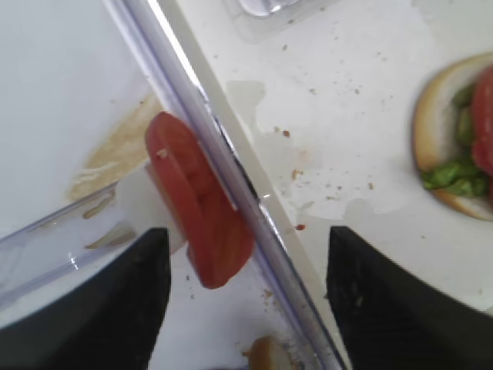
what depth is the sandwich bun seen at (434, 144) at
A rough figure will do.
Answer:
about 0.20 m
